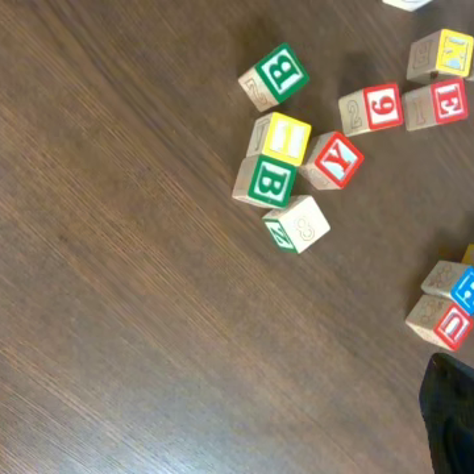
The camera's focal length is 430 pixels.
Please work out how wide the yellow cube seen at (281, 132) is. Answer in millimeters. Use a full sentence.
In reality, the yellow cube seen at (281, 132) is 37 millimeters wide.

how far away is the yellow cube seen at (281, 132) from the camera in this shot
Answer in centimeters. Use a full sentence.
The yellow cube seen at (281, 132) appears at a camera distance of 28.9 centimeters.

